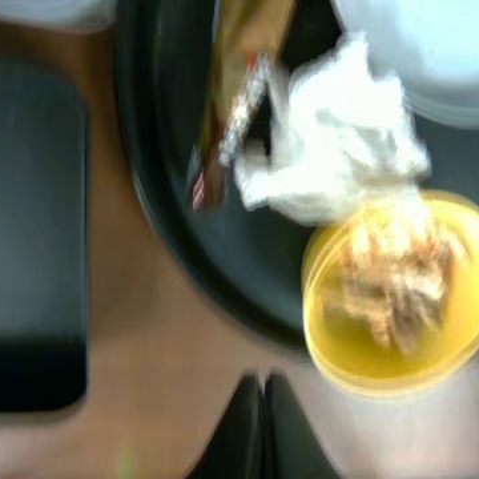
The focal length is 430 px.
Required end-effector translation to the white tissue at column 349, row 159 (inches)? Return JSON. Positive means left and up and forward.
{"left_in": -1.5, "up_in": 0.6, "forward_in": 5.2}
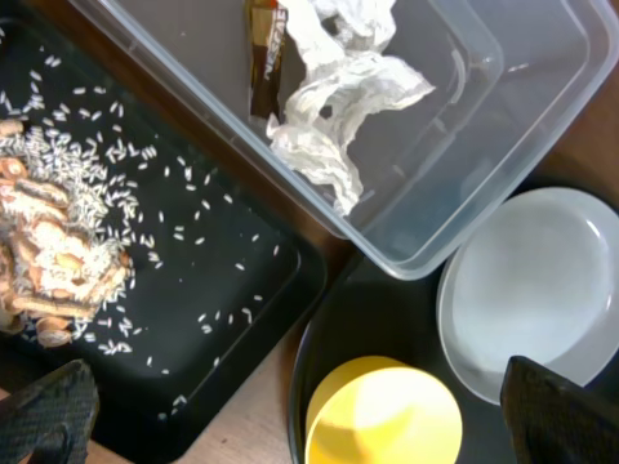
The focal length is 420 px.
Required end-effector translation to the brown wrapper at column 274, row 21 (inches)? Return JSON. Count left and up and forward as positive.
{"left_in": 0.7, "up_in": 3.0, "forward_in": 8.1}
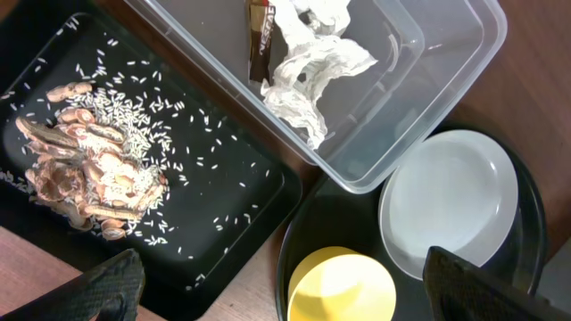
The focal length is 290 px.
Required end-effector translation to the brown wrapper at column 260, row 25 (inches)? Return JSON. Use signs: + is left and up and forward.
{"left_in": 0.9, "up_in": 2.7, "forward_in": 8.1}
